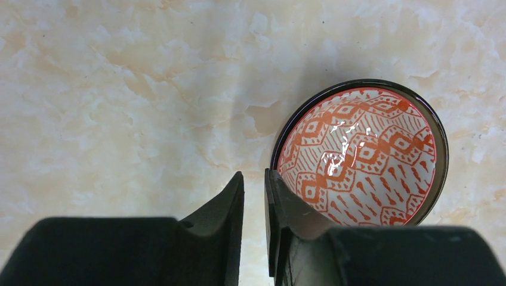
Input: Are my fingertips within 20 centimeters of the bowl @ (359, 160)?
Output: yep
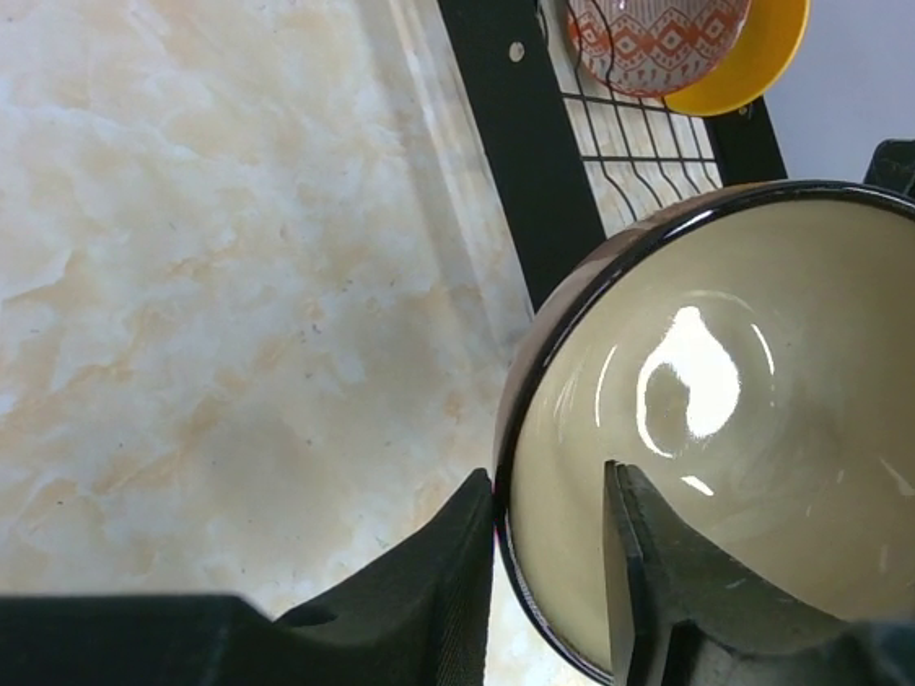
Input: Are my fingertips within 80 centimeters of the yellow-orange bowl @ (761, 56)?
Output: yep
